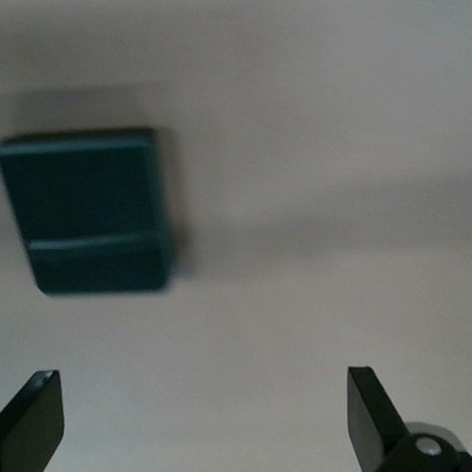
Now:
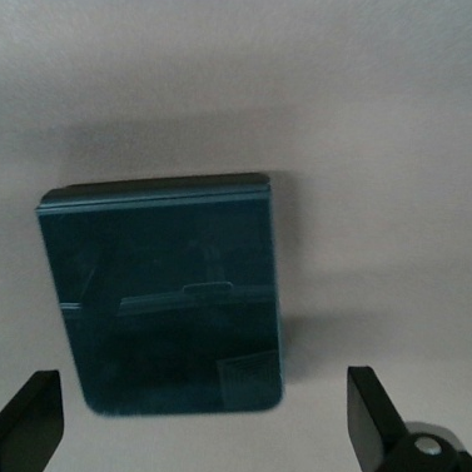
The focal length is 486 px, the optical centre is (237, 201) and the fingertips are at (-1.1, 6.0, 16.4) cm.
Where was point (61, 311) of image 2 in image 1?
[19, 229]
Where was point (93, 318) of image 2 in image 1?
[46, 236]
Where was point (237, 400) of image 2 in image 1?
[136, 283]
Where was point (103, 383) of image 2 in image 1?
[52, 279]
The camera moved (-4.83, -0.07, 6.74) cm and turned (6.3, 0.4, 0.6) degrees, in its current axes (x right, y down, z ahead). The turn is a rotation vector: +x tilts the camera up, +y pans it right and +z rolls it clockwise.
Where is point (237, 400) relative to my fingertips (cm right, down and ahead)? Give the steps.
In image 1: (136, 283)
Lens distortion: small
Corrected for the turn = (136, 283) rotated by (-6.3, -0.4, -0.6) degrees = (131, 341)
Disparity in x = 131 − 237 = -106 px
Pixels from centre = 131 − 237 = -106 px
Depth = (focal length × move right − pixels from centre × move ahead) ÷ disparity = (486 × (-4.83) − (-106) × 6.74) ÷ (-106) = (-2347.38 − (-714.44)) ÷ (-106) = -1632.94 ÷ (-106) = 15.4 cm
Right of the camera = (x − centre x) × depth ÷ focal length = (237 − 237) × 15.4 ÷ 486 = 0.0 cm
Down from the camera = (y − centre y) × depth ÷ focal length = (400 − 201) × 15.4 ÷ 486 = 6.3 cm
Offset = (right, down, depth) − fingertips = (0.0, 6.3, 15.4) − (-1.1, 6.0, 16.4) = (1.1, 0.3, -1.0) cm
Would closing now pinch that exact spot? yes
